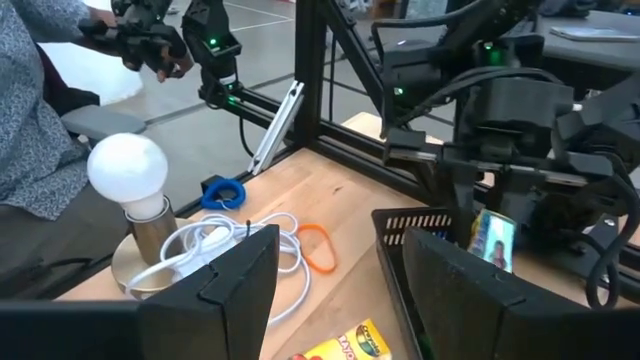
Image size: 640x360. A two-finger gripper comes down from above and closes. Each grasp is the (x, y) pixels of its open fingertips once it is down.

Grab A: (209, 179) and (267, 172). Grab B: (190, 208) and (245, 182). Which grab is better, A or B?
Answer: B

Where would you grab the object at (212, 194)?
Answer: [[191, 197], [253, 189]]

